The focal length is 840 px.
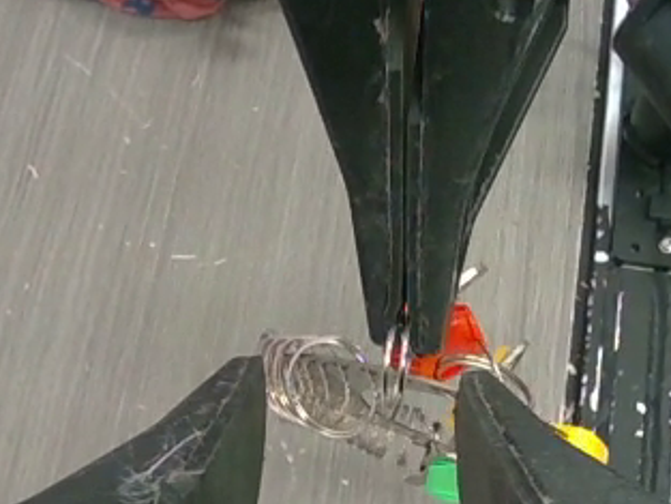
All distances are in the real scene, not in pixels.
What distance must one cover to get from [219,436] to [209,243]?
0.486m

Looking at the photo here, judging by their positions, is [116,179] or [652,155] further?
[116,179]

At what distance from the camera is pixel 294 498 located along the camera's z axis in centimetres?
51.7

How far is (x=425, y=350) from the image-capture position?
0.166 meters

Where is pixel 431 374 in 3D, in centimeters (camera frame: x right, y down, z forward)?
(2.0, 2.6, 17.6)

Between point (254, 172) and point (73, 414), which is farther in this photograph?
point (254, 172)

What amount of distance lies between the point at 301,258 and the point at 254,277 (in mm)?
34

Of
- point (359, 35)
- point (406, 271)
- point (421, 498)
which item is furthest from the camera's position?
point (421, 498)

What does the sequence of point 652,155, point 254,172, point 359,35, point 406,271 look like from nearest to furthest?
point 359,35, point 406,271, point 652,155, point 254,172

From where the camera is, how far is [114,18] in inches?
26.09

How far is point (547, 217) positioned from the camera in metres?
0.565

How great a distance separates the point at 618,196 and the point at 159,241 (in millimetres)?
314

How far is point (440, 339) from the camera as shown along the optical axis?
16.5 centimetres

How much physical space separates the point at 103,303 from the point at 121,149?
0.118 m

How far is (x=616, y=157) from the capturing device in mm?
568

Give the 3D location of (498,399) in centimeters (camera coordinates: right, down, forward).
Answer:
(2.3, 2.1, 11.7)

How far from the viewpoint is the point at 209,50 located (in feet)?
2.106

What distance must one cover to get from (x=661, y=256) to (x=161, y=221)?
1.112ft

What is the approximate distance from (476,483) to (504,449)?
1.9 centimetres

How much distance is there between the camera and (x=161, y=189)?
1.982ft

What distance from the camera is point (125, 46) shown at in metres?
0.652

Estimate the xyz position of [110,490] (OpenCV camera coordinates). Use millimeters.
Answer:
(-23, 25, 87)

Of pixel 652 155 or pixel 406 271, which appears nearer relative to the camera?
pixel 406 271
